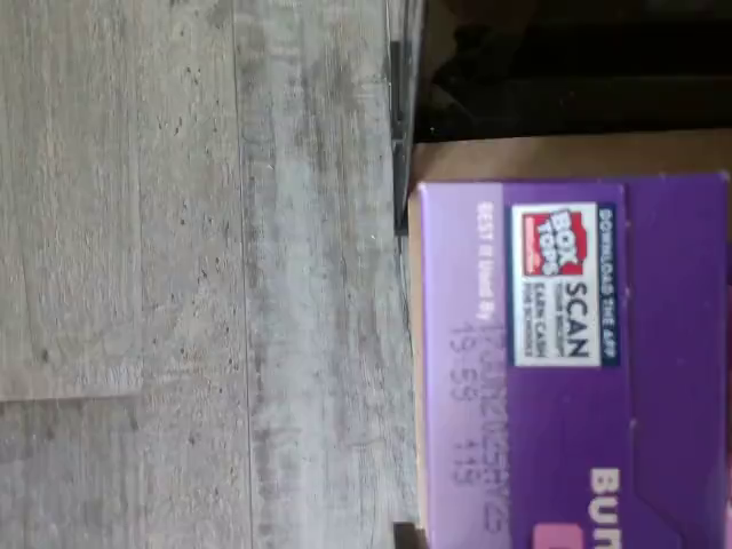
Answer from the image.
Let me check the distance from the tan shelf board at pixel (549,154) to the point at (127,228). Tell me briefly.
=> Looks like 229 mm.
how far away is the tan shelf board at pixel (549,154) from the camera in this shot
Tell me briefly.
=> Looks like 311 mm.
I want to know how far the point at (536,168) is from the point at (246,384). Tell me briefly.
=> That's roughly 191 mm.
